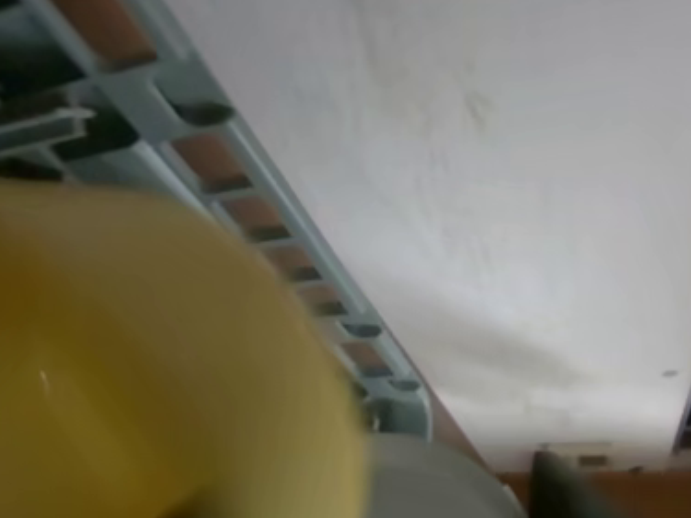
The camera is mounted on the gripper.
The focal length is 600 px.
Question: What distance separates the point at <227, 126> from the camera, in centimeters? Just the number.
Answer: 24.6

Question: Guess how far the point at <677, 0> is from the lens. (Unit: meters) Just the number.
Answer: 0.319

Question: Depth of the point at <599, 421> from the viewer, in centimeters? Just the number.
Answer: 95.0

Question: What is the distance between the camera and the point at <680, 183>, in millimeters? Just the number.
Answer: 446

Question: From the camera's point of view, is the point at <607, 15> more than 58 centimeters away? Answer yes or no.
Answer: no

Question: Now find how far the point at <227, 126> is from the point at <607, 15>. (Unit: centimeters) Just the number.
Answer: 23.0

